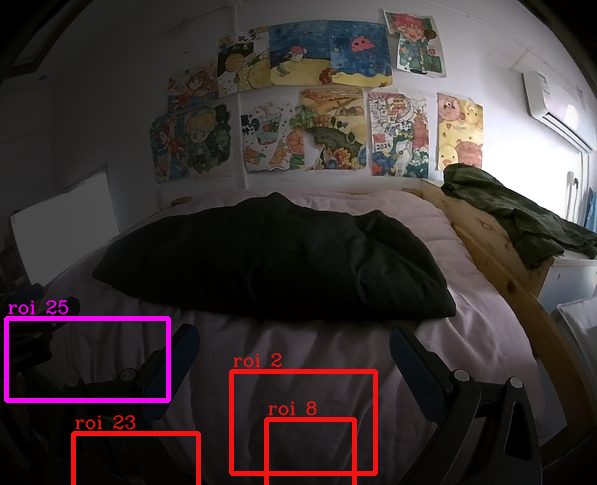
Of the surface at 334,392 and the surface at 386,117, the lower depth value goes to the surface at 334,392.
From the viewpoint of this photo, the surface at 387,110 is 29 inches away.
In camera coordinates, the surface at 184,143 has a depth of 36 inches.
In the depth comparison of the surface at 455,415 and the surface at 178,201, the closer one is the surface at 455,415.
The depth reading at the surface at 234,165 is 37 inches.
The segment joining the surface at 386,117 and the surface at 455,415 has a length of 39 inches.
